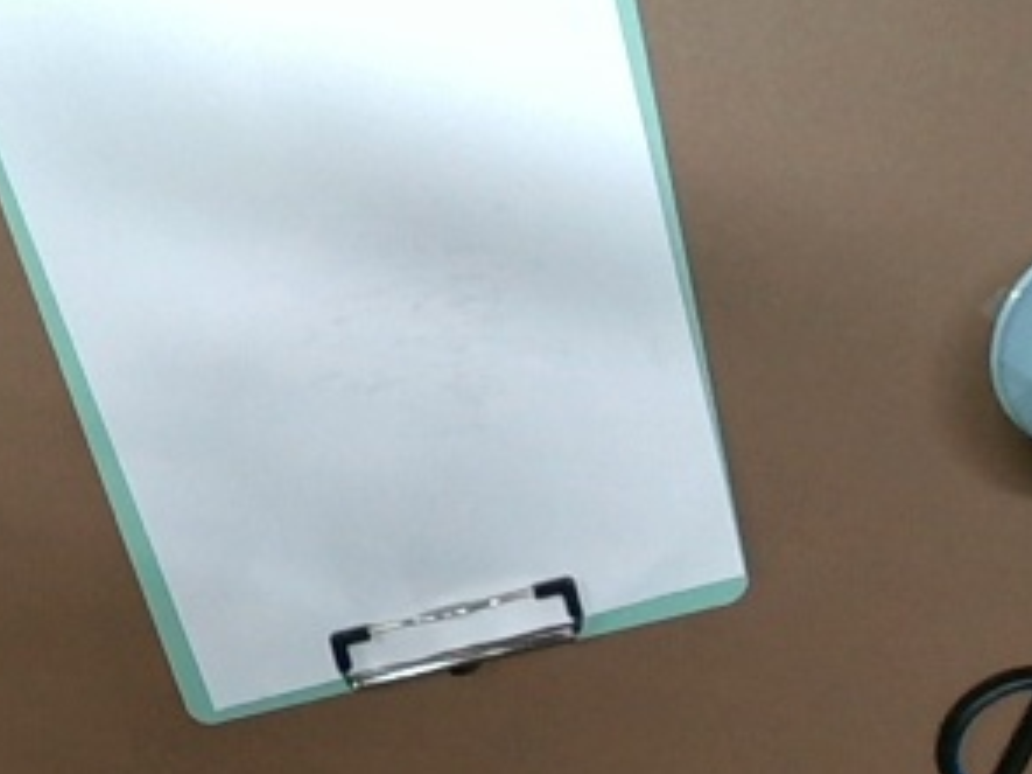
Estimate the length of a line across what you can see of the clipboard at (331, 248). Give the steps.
Real size ≈ 22.1 cm
Edges: (52, 342), (660, 139)
Apparent size = √((660 - 52)² + (342 - 139)²) = 641 px
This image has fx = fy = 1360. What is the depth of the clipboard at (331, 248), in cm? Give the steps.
Depth = focal length · real size / apparent size = 1360 · 22.1 / 641 = 46.9 cm
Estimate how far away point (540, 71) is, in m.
0.443
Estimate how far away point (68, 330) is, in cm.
48.4
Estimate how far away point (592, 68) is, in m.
0.442
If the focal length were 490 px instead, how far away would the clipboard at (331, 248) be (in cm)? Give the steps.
Depth = focal length · real size / apparent size = 490 · 22.1 / 641 = 16.9 cm
